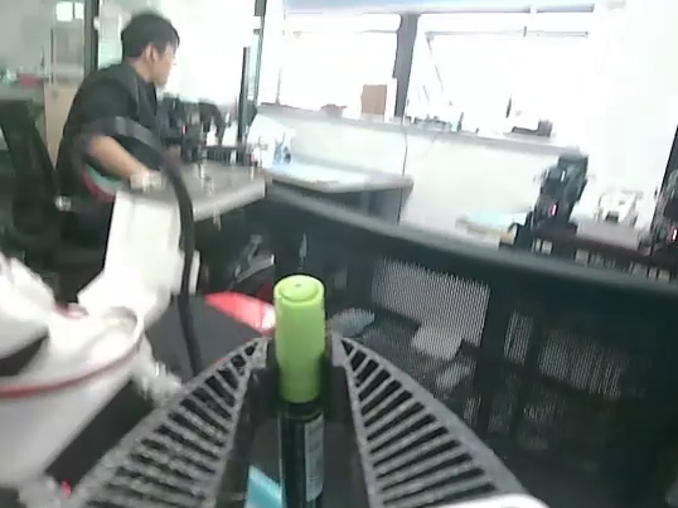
Input: whats closer to the camera pixel (x=547, y=19) or pixel (x=441, y=459)
Output: Closer: pixel (x=441, y=459)
Input: Measured from the camera, is pixel (x=421, y=69) farther than pixel (x=509, y=344)?
Output: Yes.
Input: Please tell me the depth of pixel (x=299, y=56) as seen from the camera. A rough figure will do.
Output: Roughly 8 feet from the viewpoint.
Input: Work out how far pixel (x=538, y=416) is from the camera's viewpoint. A rough figure will do.
Output: That's 2 feet.
